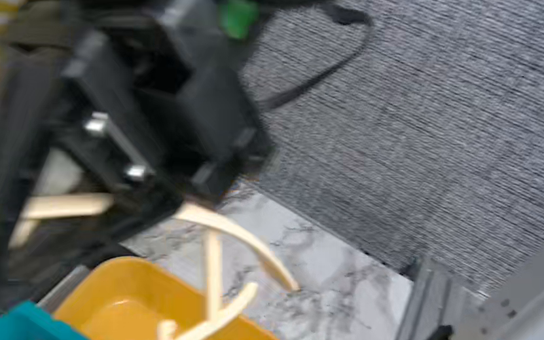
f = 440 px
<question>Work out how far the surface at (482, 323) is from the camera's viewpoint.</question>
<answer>40.2 centimetres.</answer>
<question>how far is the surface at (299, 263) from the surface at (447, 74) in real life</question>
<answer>29.3 centimetres.</answer>
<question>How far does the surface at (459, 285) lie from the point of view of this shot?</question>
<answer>73.7 centimetres.</answer>
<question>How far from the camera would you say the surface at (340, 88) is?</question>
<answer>71.3 centimetres.</answer>
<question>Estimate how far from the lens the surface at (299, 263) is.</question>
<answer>64.8 centimetres.</answer>
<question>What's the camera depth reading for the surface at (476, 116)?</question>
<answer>67.0 centimetres.</answer>
